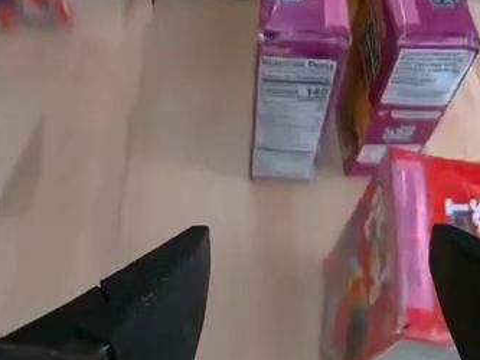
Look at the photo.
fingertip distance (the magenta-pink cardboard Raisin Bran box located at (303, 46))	5 inches.
